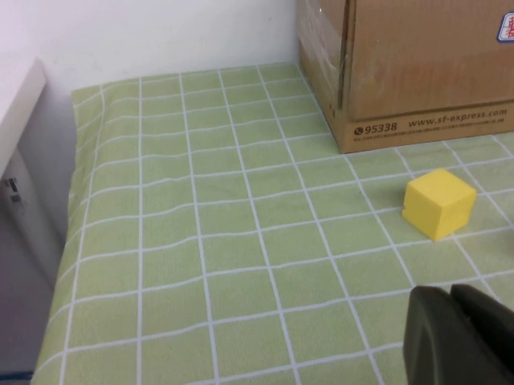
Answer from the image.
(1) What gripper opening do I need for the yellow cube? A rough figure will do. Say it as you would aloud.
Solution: six centimetres
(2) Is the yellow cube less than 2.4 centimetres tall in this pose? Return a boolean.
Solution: false
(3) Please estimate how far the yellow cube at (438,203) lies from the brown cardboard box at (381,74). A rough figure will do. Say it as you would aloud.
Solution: twelve centimetres
